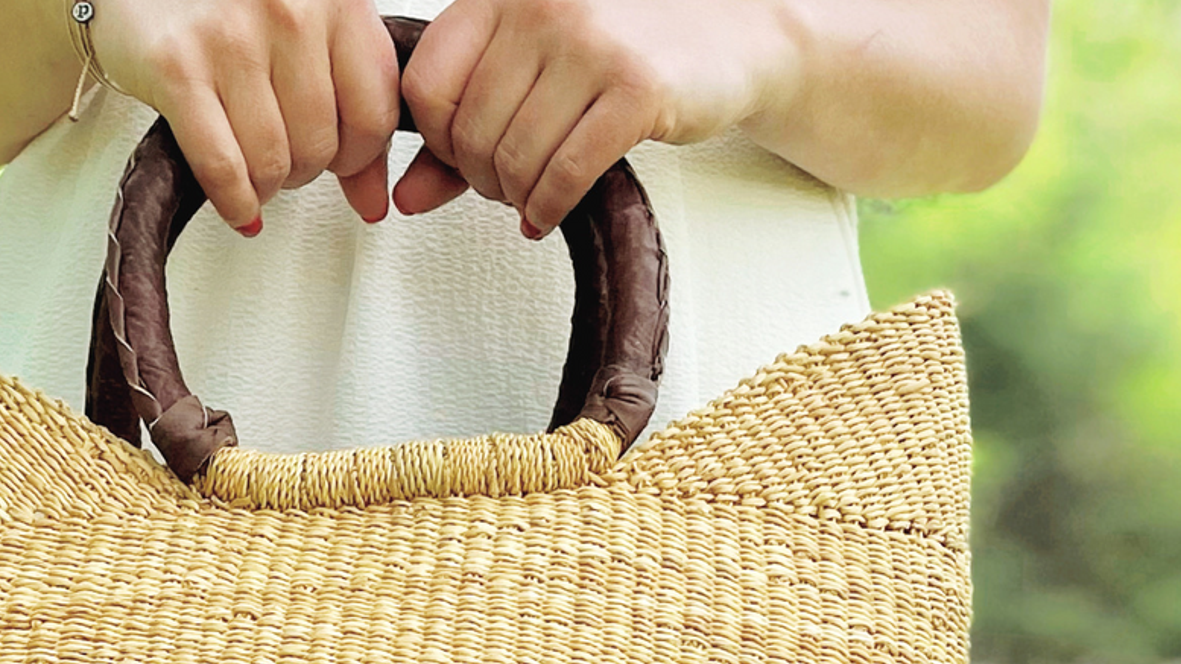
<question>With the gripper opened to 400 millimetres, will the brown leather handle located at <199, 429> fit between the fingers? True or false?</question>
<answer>True</answer>
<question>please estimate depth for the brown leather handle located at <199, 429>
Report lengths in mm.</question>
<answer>1043 millimetres</answer>
